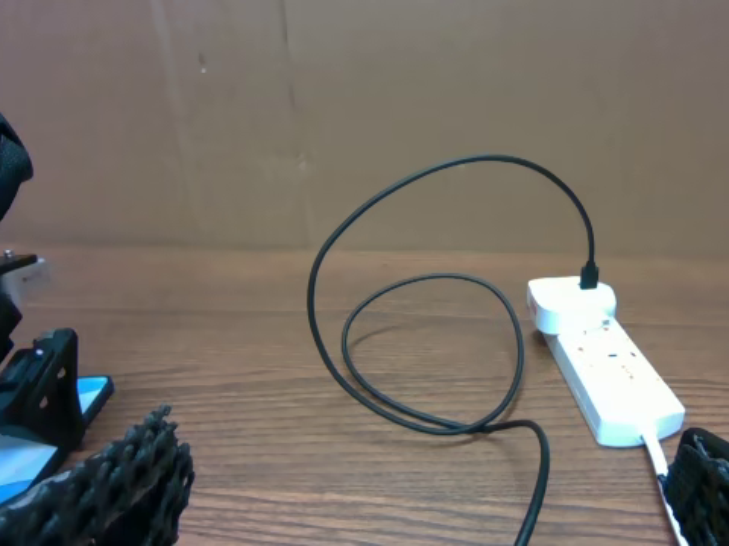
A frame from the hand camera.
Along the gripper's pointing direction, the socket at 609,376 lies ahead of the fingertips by 22.4cm.
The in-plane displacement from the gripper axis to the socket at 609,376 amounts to 12.5cm right and 14.8cm down.
